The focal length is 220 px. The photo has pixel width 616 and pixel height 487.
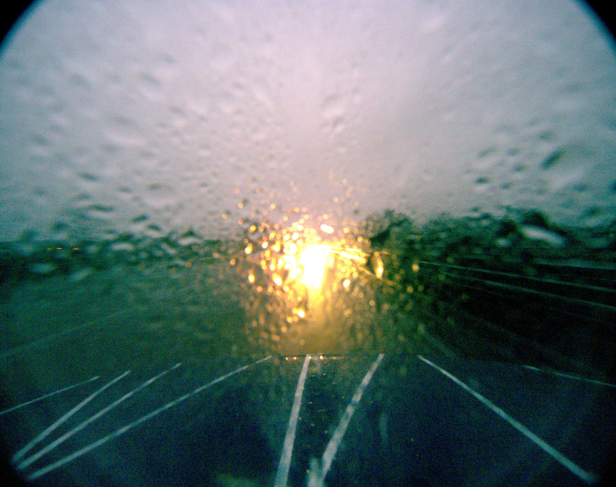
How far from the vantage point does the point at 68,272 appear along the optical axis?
17019 mm

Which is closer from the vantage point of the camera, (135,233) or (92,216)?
(92,216)

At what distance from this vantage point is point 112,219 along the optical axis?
2285 centimetres

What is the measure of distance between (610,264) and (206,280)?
2170 cm

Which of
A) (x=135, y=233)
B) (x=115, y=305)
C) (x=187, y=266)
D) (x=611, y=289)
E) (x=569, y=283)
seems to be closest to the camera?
(x=611, y=289)

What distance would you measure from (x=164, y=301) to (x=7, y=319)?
3475mm

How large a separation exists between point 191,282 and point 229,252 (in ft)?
200

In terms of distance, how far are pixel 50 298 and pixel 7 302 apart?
125 cm

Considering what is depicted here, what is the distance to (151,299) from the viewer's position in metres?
7.40

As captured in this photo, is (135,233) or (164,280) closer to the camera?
(164,280)

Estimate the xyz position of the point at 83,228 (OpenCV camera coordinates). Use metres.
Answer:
(-22.15, -1.73, 21.24)

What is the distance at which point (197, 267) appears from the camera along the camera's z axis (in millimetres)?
17713

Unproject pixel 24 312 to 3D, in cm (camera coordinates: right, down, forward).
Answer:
(-836, 195, 636)

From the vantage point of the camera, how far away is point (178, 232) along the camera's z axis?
1702 inches

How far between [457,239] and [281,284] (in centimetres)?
3231

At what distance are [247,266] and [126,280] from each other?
7.47 metres

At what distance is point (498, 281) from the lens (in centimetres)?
517

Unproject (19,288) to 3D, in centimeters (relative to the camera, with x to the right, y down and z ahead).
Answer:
(-1431, 210, 1069)

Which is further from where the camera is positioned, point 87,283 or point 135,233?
point 135,233

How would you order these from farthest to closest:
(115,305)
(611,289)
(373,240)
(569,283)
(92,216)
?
(373,240) → (92,216) → (115,305) → (569,283) → (611,289)

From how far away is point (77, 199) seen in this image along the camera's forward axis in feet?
70.7

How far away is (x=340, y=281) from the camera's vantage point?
31.0 ft

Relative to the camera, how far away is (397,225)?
165 ft
